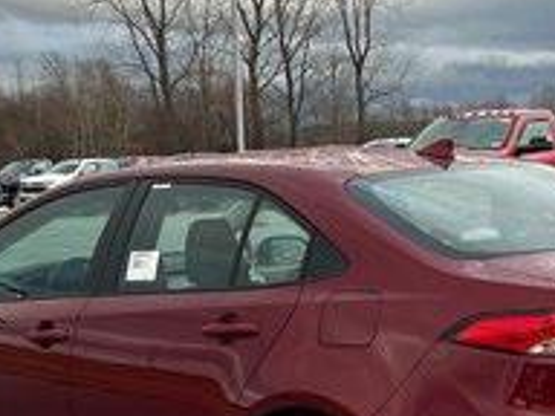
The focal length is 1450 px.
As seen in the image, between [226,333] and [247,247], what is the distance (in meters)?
0.34

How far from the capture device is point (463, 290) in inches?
168

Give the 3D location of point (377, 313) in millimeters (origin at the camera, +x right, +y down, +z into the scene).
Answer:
(303, 321, 4396)

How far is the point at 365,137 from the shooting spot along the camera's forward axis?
76.3 m

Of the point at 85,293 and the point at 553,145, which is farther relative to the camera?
the point at 553,145

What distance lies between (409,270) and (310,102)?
70.5 metres

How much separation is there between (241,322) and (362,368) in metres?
0.55

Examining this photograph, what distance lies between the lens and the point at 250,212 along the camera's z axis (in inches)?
197

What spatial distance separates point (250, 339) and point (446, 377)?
779mm

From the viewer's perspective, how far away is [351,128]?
7723cm

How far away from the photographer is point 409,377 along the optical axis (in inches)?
167

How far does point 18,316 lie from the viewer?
569cm

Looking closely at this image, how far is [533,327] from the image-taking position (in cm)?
411

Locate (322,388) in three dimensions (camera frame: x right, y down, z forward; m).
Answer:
(0.14, 0.55, 4.41)

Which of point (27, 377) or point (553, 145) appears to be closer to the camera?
point (27, 377)

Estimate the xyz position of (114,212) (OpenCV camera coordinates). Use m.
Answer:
(-0.61, 0.02, 5.51)

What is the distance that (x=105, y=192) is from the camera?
560cm

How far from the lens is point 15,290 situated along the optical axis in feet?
19.1

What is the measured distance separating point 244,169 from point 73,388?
103cm

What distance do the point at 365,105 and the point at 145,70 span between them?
476 inches

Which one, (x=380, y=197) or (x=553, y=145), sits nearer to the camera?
(x=380, y=197)
